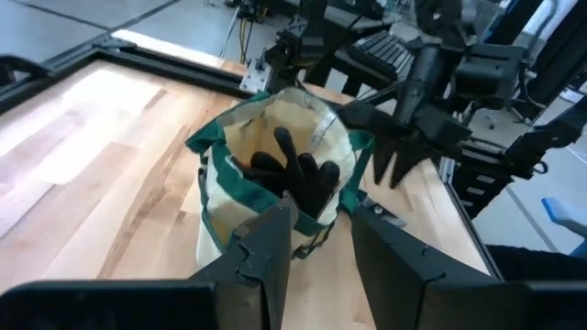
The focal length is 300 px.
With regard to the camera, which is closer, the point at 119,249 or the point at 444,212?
the point at 119,249

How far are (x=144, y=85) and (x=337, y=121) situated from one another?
42.9cm

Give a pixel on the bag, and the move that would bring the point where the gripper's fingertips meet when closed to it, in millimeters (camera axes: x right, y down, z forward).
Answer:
(274,174), offset (-30, -13, 165)

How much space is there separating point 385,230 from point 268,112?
228 mm

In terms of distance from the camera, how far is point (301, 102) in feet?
0.981

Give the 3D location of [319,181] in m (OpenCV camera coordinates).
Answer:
(0.021, 0.012, 0.265)

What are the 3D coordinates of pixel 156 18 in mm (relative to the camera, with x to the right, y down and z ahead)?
(-1449, -1547, 3053)

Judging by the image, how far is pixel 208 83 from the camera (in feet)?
1.981

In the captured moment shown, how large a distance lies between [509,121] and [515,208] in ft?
6.349

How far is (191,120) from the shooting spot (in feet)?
1.675

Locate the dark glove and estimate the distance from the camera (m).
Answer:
(298,174), 0.272 m

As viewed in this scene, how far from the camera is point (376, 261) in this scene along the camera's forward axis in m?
0.083

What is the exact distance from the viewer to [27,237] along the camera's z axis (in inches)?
11.29

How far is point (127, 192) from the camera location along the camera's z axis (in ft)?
1.188

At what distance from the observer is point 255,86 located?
2.051 feet

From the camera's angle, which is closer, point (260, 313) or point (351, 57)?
point (260, 313)

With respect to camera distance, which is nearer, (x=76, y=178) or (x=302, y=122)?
(x=302, y=122)

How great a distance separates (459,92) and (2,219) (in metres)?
0.530

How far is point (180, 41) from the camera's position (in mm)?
2798
